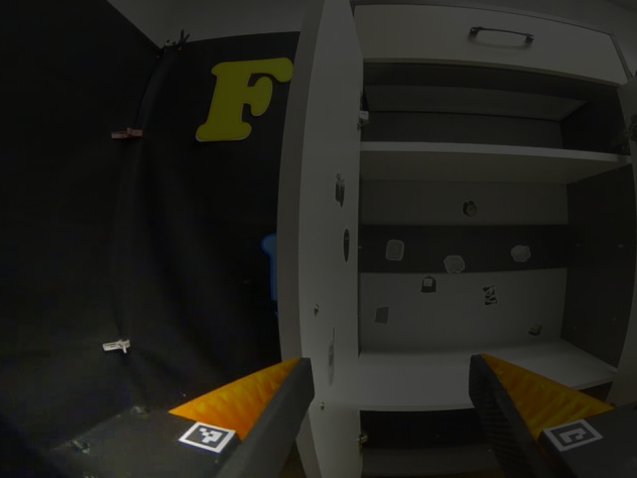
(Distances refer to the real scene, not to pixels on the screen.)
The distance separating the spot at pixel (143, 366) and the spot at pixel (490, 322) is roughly 84.2 centimeters.
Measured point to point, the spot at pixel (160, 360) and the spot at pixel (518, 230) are 86.5 centimeters apart.
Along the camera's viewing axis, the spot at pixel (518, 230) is 43.6 centimeters out.
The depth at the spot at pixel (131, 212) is 70.2 centimeters.
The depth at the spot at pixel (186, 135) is 68.1 centimeters.
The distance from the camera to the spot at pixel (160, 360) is 71.2 centimeters.
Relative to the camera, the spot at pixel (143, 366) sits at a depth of 72.3 centimeters.
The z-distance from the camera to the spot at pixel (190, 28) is 71.4 centimeters.
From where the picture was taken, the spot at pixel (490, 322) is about 44.9 centimeters away.
